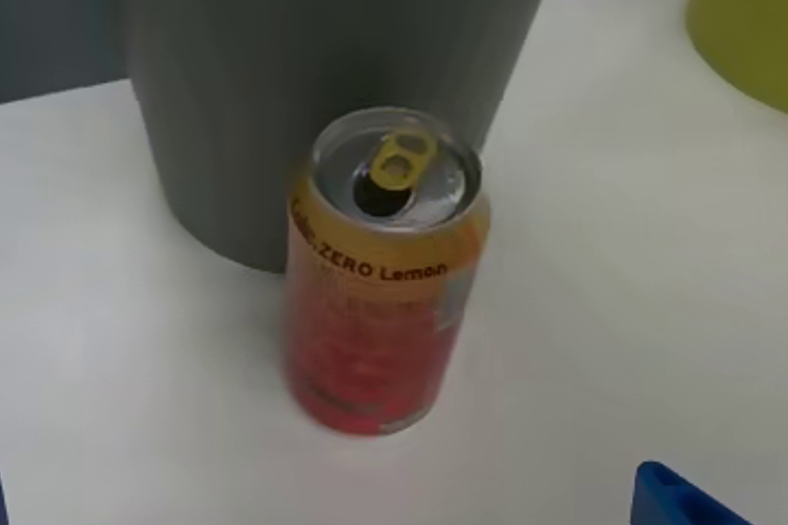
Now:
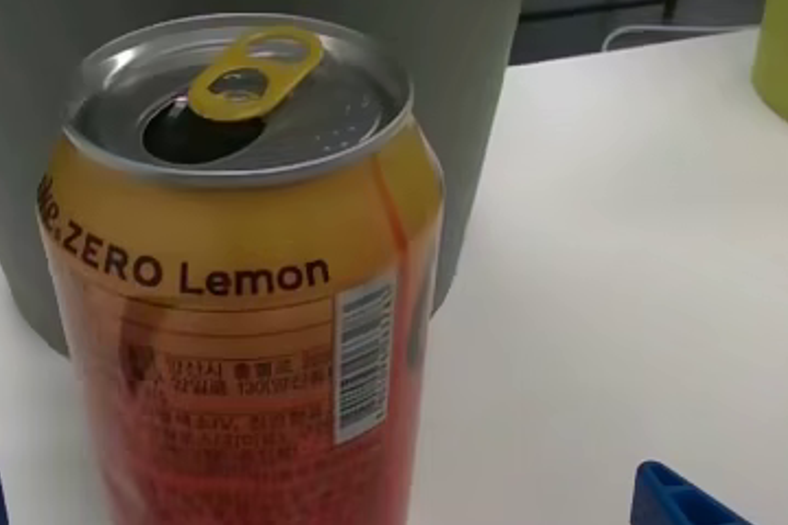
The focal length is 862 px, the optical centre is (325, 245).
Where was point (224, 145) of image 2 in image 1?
[395, 204]
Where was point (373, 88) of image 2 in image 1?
[458, 161]
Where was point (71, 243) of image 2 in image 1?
[323, 253]
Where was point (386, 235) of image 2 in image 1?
[470, 248]
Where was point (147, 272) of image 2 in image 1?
[365, 270]
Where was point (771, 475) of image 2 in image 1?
[654, 330]
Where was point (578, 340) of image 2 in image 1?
[545, 240]
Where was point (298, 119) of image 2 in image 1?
[428, 188]
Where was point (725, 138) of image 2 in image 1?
[660, 74]
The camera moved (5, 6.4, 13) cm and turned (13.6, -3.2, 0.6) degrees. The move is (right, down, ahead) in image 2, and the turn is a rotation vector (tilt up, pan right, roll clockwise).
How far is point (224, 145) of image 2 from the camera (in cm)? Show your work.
Match in image 1: (395, 204)
Lens distortion: small
Corrected for the turn = (395, 204) rotated by (-13.6, 3.2, -0.6) degrees = (446, 410)
Shift in y = 410 - 145 = 265 px
Pixels from centre = 410 - 245 = 165 px
Depth = (focal length · move down - pixels from centre · move ahead) / shift = (862 · 6.4 - 165 · 13) / 265 = (5516.8 - 2145) / 265 = 3371.8 / 265 = 12.7 cm
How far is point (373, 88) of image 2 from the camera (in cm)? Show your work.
Match in image 1: (458, 161)
Lens distortion: small
Corrected for the turn = (458, 161) rotated by (-13.6, 3.2, -0.6) degrees = (509, 365)
Shift in y = 365 - 88 = 277 px
Pixels from centre = 365 - 245 = 120 px
Depth = (focal length · move down - pixels from centre · move ahead) / shift = (862 · 6.4 - 120 · 13) / 277 = (5516.8 - 1560) / 277 = 3956.8 / 277 = 14.3 cm
